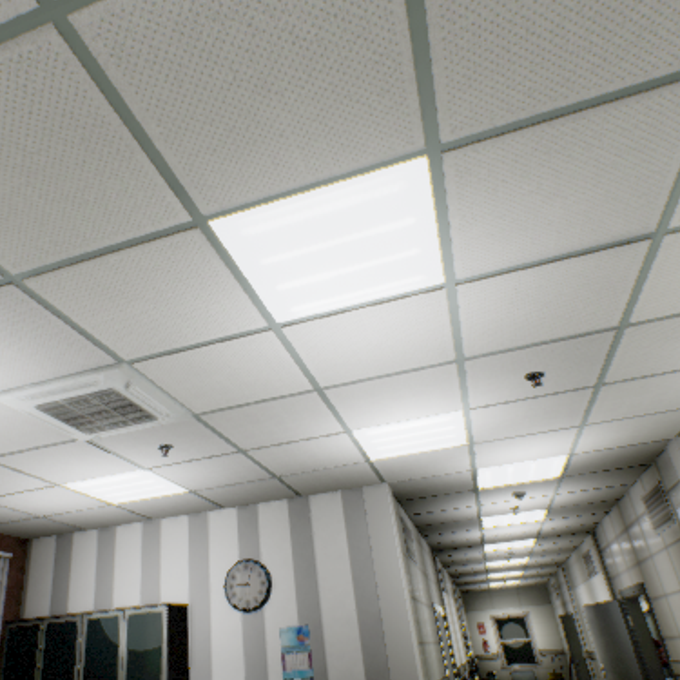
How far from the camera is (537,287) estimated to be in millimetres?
3394

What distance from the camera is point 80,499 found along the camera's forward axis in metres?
6.04

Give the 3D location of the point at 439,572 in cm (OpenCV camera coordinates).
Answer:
(207, 505, 1281)

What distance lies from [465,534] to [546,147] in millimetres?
9214

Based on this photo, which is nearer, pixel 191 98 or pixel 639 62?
pixel 191 98

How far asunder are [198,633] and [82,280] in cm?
533

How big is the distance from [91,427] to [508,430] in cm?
370

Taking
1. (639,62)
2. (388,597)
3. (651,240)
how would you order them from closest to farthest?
(639,62), (651,240), (388,597)

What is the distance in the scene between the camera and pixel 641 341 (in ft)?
13.8

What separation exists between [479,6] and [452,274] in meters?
1.48

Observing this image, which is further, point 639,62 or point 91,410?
point 91,410

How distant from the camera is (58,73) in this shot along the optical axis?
1787 millimetres

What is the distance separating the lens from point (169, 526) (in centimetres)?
716

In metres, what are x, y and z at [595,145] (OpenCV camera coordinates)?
(0.99, -0.76, 2.49)

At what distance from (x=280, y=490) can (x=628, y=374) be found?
12.2ft

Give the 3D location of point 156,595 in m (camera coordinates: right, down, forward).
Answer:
(-2.27, 3.15, 6.80)

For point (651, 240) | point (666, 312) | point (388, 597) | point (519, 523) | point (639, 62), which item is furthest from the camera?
point (519, 523)

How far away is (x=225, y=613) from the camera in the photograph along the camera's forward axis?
21.5ft

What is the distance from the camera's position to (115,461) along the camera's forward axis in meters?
5.08

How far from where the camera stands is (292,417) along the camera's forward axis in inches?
184

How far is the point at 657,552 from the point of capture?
26.0ft

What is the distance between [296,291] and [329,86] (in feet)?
4.05
